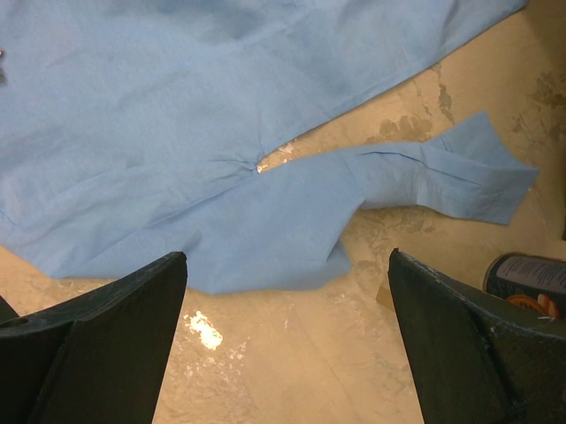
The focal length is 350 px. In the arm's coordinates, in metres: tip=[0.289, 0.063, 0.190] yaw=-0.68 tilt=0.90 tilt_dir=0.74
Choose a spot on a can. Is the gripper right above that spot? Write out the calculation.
Can: pixel (529, 282)
Going straight down, the gripper lands at: (255, 238)
Offset right in the picture ≈ 0.253 m
Offset up in the picture ≈ -0.041 m
Picture right, in the arm's axes = (cos(yaw), sin(yaw)) = (cos(-0.68), sin(-0.68)) = (0.778, -0.629)
Picture up, in the arm's axes = (-sin(yaw), cos(yaw)) = (0.629, 0.778)
Move = offset right × picture right + offset up × picture up = 0.253 × (0.778, -0.629) + (-0.041) × (0.629, 0.778) = (0.171, -0.191) m
New position = tip + move = (0.289, 0.063) + (0.171, -0.191) = (0.460, -0.128) m
Length of the move = √(0.171² + (-0.191)²) = 0.256 m
Lined up (within 0.02 m)? 0.256 ≥ 0.02, so no
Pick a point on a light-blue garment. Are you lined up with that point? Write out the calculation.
Light-blue garment: pixel (144, 108)
Going straight down, the gripper lands at: (255, 238)
Offset right in the picture ≈ -0.095 m
Offset up in the picture ≈ 0.113 m
Picture right, in the arm's axes = (cos(yaw), sin(yaw)) = (cos(-0.68), sin(-0.68)) = (0.778, -0.629)
Picture up, in the arm's axes = (-sin(yaw), cos(yaw)) = (0.629, 0.778)
Move = offset right × picture right + offset up × picture up = -0.095 × (0.778, -0.629) + 0.113 × (0.629, 0.778) = (-0.003, 0.148) m
New position = tip + move = (0.289, 0.063) + (-0.003, 0.148) = (0.286, 0.211) m
Length of the move = √((-0.003)² + 0.148²) = 0.148 m
Lined up (within 0.02 m)? 0.148 ≥ 0.02, so no
